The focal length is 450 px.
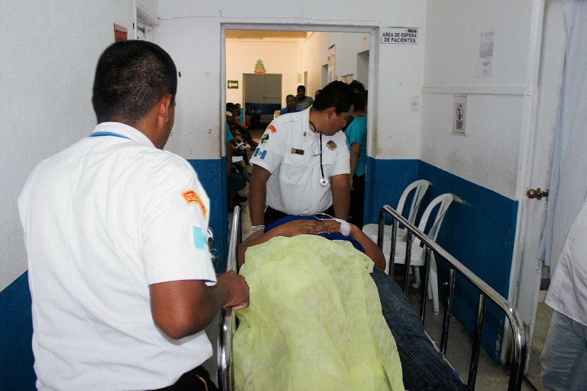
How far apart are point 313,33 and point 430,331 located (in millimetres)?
7432

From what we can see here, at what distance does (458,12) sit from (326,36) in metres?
5.03

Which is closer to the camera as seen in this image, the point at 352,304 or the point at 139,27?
the point at 352,304

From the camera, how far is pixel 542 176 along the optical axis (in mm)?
2311

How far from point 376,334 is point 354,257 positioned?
36 centimetres

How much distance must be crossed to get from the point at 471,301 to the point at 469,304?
0.14 ft

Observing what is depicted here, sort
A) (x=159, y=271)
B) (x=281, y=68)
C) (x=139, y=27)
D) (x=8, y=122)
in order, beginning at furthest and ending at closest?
1. (x=281, y=68)
2. (x=139, y=27)
3. (x=8, y=122)
4. (x=159, y=271)

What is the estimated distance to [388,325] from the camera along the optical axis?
1684 mm

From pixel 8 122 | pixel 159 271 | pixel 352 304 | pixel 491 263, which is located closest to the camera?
pixel 159 271

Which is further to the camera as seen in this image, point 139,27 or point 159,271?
point 139,27

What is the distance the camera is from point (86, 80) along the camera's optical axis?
2029 mm

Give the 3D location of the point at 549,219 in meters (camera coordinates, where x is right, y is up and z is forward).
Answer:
(1.28, -0.12, 2.26)

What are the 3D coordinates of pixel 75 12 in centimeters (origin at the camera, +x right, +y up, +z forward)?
(-92, 77, 192)

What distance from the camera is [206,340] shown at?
1.10 meters

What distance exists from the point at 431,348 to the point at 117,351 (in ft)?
3.48

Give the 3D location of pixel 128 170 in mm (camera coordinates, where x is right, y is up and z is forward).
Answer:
(-324, 49, 892)

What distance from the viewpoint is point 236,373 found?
153cm

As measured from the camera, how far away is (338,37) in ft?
22.1

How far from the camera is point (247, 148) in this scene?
8.30m

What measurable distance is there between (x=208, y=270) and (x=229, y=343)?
0.52 m

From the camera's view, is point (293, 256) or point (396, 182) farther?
point (396, 182)

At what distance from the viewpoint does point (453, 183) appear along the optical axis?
3.13 m

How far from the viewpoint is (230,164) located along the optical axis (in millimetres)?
5152
